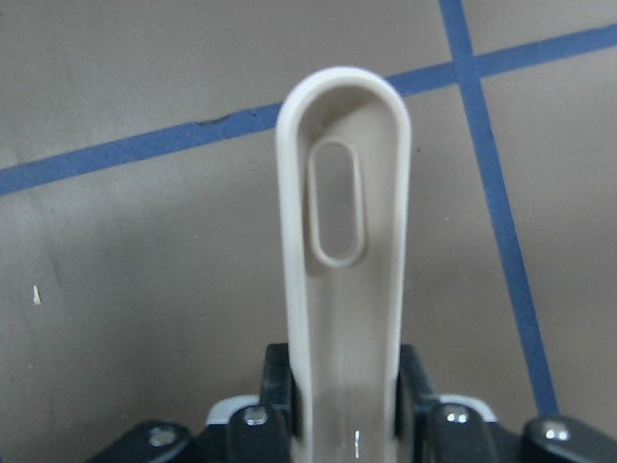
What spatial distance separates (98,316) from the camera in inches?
8.39

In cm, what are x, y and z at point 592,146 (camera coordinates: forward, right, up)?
(22.9, 12.5, 3.7)

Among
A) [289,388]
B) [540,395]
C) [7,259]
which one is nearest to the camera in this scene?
[289,388]

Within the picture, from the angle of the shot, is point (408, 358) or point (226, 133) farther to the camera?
point (226, 133)

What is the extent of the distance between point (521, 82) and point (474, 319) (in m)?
0.105

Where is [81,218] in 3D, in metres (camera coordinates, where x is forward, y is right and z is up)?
(0.212, -0.093, 0.005)

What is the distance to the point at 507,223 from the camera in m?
0.227

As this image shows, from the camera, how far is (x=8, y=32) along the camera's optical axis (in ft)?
0.680

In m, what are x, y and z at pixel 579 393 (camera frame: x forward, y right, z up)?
(0.232, 0.122, -0.073)

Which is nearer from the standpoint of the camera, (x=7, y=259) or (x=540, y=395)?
(x=7, y=259)

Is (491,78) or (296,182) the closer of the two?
(296,182)

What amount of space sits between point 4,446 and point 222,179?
14.3cm

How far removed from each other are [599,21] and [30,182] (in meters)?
0.252

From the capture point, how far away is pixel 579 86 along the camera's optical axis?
0.228 meters

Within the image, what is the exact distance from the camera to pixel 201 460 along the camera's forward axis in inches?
4.04

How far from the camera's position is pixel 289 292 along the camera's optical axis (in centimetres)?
13.4

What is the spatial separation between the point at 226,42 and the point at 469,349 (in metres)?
0.167

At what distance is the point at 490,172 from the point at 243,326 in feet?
0.412

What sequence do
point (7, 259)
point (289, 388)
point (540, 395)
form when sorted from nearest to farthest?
point (289, 388) < point (7, 259) < point (540, 395)

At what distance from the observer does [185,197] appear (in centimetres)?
21.5

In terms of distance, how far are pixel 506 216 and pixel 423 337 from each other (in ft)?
0.210

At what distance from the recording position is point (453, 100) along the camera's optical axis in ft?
0.734

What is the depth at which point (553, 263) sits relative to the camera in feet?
0.752
